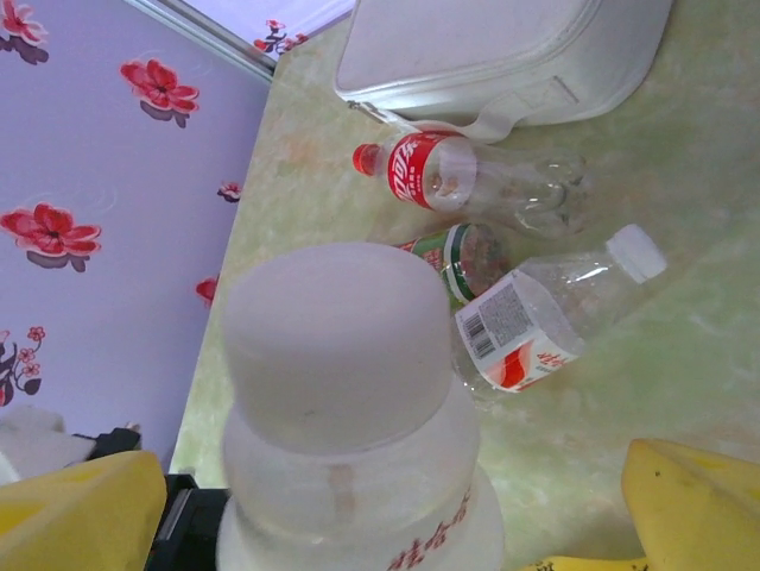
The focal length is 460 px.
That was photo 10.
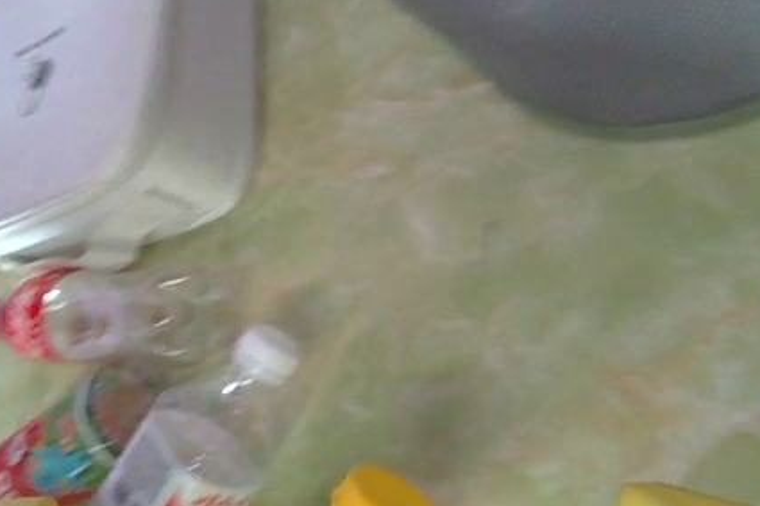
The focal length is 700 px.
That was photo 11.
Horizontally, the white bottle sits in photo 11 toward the left.
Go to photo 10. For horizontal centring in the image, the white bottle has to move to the left.
